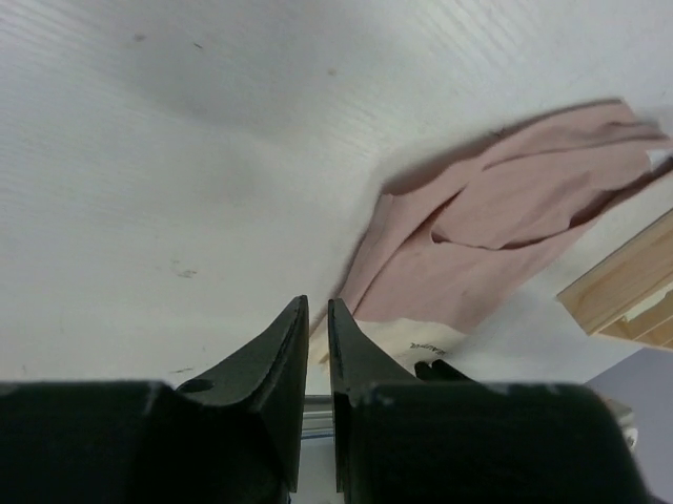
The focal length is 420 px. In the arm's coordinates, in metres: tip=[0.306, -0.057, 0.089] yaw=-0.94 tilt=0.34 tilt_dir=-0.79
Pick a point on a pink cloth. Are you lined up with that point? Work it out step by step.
Pink cloth: pixel (449, 246)
Where the gripper would land: (273, 176)
Gap right in the picture ~ 0.114 m
Gap up in the picture ~ -0.088 m
Picture right, in the arm's axes = (cos(yaw), sin(yaw)) = (cos(-0.94), sin(-0.94)) = (0.590, -0.808)
Picture up, in the arm's axes = (-sin(yaw), cos(yaw)) = (0.808, 0.590)
Move = gap right * picture right + gap up * picture up = 0.114 * (0.590, -0.808) + (-0.088) * (0.808, 0.590) = (-0.004, -0.144) m
Target = tip + move = (0.306, -0.057) + (-0.004, -0.144) = (0.302, -0.201) m
Distance to move = sqrt((-0.004)**2 + (-0.144)**2) = 0.144 m
Lined up (within 0.02 m)? 0.144 >= 0.02, so no
